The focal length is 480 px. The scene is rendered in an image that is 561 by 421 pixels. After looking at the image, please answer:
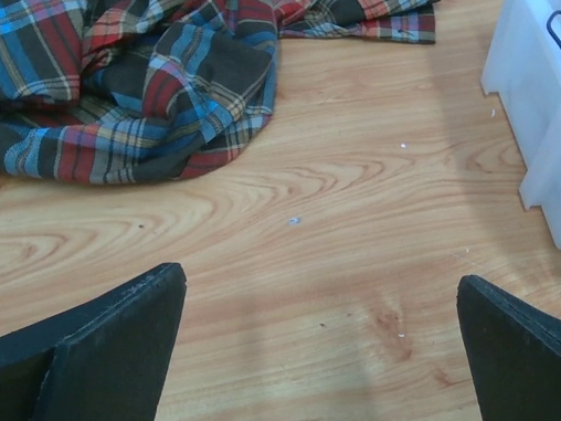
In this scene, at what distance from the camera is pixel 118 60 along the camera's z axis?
32.1 cm

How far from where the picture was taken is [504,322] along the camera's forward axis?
107 millimetres

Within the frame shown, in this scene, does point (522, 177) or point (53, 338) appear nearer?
point (53, 338)

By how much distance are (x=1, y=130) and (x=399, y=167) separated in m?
0.23

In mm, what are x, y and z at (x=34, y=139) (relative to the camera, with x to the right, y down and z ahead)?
(-136, -39, 277)

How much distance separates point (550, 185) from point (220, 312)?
177 mm

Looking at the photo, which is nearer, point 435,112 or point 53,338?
point 53,338

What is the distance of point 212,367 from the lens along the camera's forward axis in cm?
22.5

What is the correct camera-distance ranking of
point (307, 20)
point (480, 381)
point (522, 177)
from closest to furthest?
point (480, 381) → point (522, 177) → point (307, 20)

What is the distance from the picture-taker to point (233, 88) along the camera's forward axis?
0.30 m

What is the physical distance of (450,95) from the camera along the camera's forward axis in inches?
12.02

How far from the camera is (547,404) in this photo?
85 mm

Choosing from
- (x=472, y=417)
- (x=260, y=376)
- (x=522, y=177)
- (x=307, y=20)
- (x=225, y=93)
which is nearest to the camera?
(x=472, y=417)

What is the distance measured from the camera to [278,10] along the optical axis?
353mm

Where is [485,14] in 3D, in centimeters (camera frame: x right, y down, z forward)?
(15.4, -14.7, 34.7)

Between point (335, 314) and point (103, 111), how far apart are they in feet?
0.64

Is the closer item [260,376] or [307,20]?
[260,376]

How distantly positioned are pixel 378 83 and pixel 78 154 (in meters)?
0.19

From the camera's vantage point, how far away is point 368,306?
231 mm

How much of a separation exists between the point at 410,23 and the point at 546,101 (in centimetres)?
14.5

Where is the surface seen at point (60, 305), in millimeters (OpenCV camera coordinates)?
(-112, 49, 254)

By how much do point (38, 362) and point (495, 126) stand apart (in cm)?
28.0

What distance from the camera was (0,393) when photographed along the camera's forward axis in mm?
70
